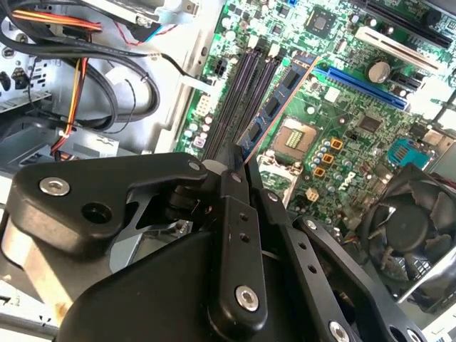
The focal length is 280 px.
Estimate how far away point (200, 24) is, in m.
0.27
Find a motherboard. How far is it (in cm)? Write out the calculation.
Position in the image: (356, 136)
Edge pixels: (208, 55), (444, 138)
Size in the image = √((444 - 208)² + (138 - 55)²) = 250 px
Real size ≈ 24.8 cm
Depth = focal length · real size / size in the image = 280 · 24.8 / 250 = 27.8 cm
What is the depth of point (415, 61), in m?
0.26
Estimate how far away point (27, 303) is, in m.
0.22
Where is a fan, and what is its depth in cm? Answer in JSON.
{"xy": [413, 228], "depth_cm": 23.5}
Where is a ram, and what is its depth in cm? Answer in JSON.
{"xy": [274, 103], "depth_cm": 15.1}
